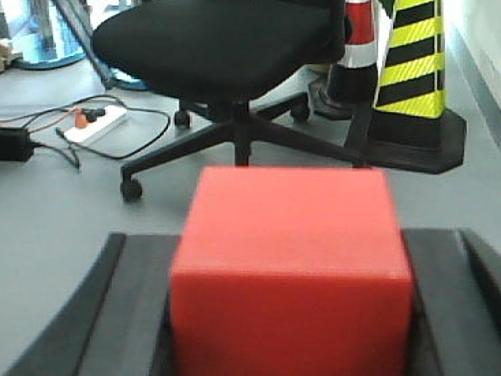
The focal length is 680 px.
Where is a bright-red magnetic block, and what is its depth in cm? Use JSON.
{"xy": [292, 282], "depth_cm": 8.1}
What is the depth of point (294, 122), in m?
2.050
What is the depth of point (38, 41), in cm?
262.6
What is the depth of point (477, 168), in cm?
178.6
